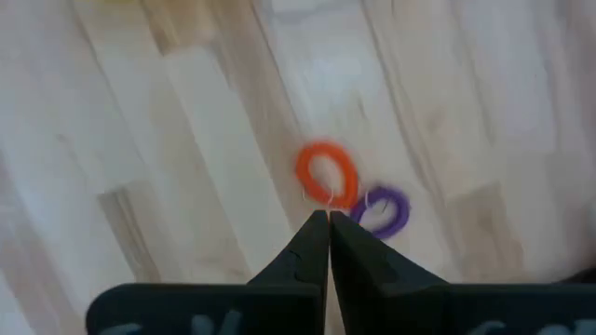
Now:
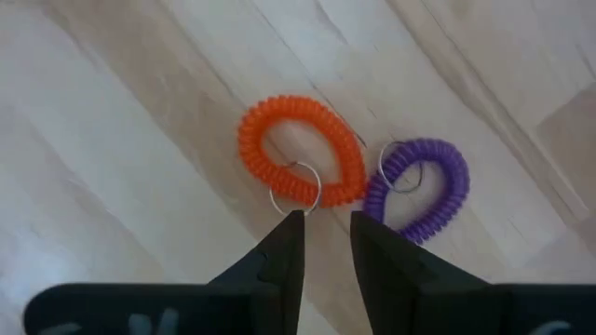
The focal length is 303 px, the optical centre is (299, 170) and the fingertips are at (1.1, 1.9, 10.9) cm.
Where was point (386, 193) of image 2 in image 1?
[364, 210]
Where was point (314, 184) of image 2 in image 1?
[329, 195]
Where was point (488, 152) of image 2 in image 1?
[423, 205]
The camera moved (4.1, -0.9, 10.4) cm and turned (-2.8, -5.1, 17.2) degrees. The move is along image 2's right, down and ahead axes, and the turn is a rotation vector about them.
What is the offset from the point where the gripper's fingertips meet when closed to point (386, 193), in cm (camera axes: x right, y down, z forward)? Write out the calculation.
Match in image 1: (364, 210)
Lens distortion: small
With the camera's turn undone = (364, 210) rotated by (2.8, 5.1, -17.2) degrees = (399, 171)
Parallax in y = 171 - 193 = -22 px
Pixels from centre = 171 - 170 = 1 px
Depth = (focal length * move down - pixels from centre * move ahead) / parallax = (303 * (-0.9) - 1 * 10.4) / (-22) = (-272.7 - 10.4) / (-22) = -283.1 / (-22) = 12.9 cm
Right of the camera = (x - centre x) * depth / focal length = (386 - 299) * 12.9 / 303 = 3.7 cm
Down from the camera = (y - centre y) * depth / focal length = (193 - 170) * 12.9 / 303 = 1.0 cm
Offset = (right, down, depth) - fingertips = (3.7, 1.0, 12.9) - (1.1, 1.9, 10.9) = (2.6, -0.9, 2.0) cm
Between the fingers? no
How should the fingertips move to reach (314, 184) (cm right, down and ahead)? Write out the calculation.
Match in image 1: (329, 195)
Lens distortion: small
With the camera's turn undone = (329, 195) rotated by (2.8, 5.1, -17.2) degrees = (360, 166)
Parallax in x = 360 - 314 = 46 px
Pixels from centre = 360 - 299 = 61 px
Depth = (focal length * move right - pixels from centre * move ahead) / parallax = (303 * 4.1 - 61 * 10.4) / 46 = (1242.3 - 634.4) / 46 = 607.9 / 46 = 13.2 cm
Right of the camera = (x - centre x) * depth / focal length = (314 - 299) * 13.2 / 303 = 0.7 cm
Down from the camera = (y - centre y) * depth / focal length = (184 - 170) * 13.2 / 303 = 0.6 cm
Offset = (right, down, depth) - fingertips = (0.7, 0.6, 13.2) - (1.1, 1.9, 10.9) = (-0.4, -1.3, 2.3) cm
Between the fingers? no
